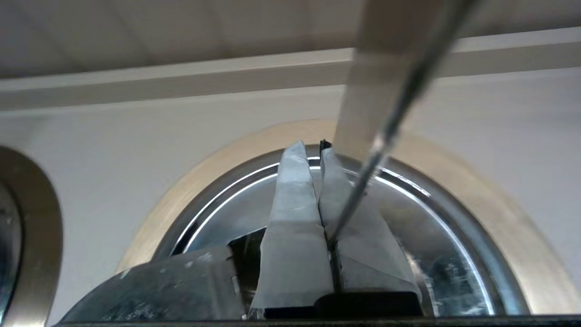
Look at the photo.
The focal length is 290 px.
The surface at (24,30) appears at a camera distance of 9.4 in.
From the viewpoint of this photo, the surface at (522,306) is 6.7 in away.
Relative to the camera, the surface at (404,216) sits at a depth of 7.9 in.
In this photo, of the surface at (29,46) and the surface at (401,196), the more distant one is the surface at (29,46).
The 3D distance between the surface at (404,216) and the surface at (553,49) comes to 7.1 in.
